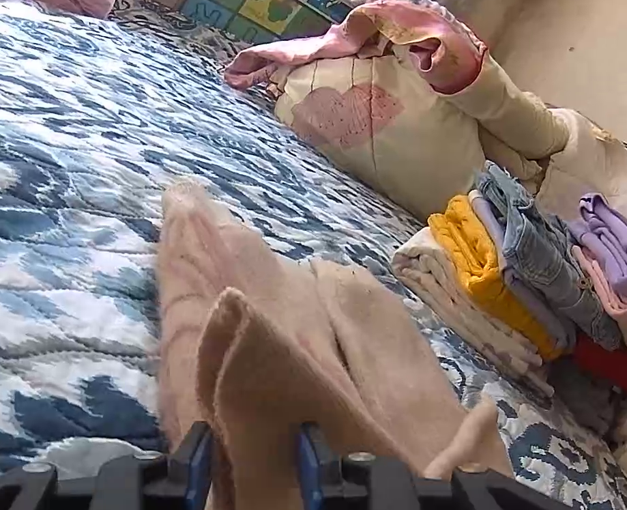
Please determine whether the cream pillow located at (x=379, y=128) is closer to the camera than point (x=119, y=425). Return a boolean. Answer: false
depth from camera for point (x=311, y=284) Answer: approx. 0.373 m
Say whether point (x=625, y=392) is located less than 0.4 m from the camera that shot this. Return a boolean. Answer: false
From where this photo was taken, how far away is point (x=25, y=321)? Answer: approx. 0.193 m
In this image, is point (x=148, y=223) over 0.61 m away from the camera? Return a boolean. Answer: false
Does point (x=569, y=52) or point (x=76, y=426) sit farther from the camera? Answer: point (x=569, y=52)
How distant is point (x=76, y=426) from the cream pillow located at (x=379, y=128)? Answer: approx. 0.884 m
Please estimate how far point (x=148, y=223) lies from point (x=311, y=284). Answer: approx. 0.125 m
